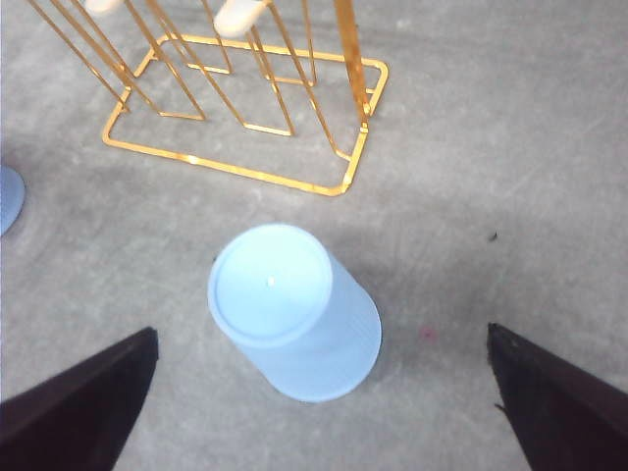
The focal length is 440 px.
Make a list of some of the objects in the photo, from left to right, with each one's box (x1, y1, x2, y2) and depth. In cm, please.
- blue round object: [0, 166, 26, 235], 38.2 cm
- gold wire rack: [27, 0, 389, 196], 39.3 cm
- light blue cylinder: [208, 224, 382, 402], 19.1 cm

